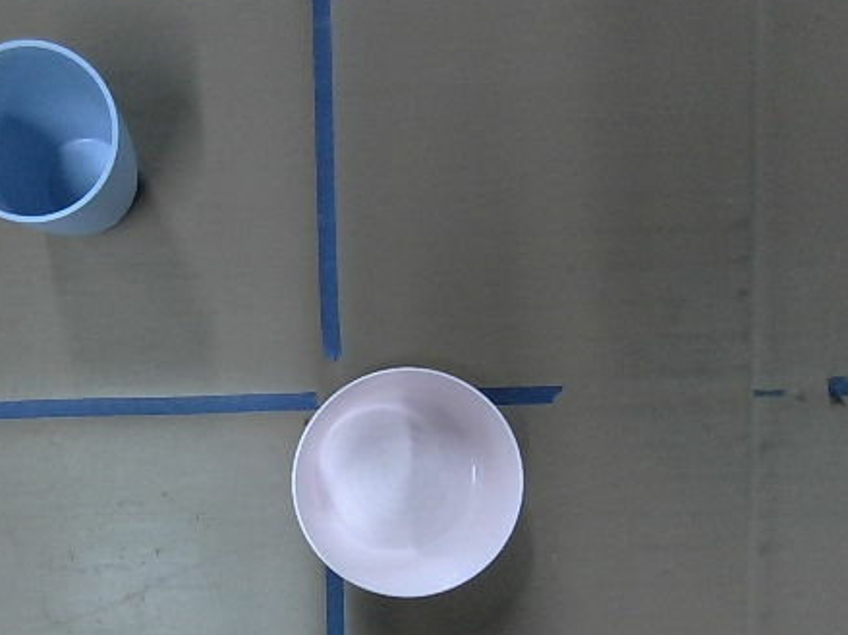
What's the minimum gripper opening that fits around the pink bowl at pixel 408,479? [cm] 12.1 centimeters
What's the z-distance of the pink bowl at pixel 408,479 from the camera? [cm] 50.7 centimeters
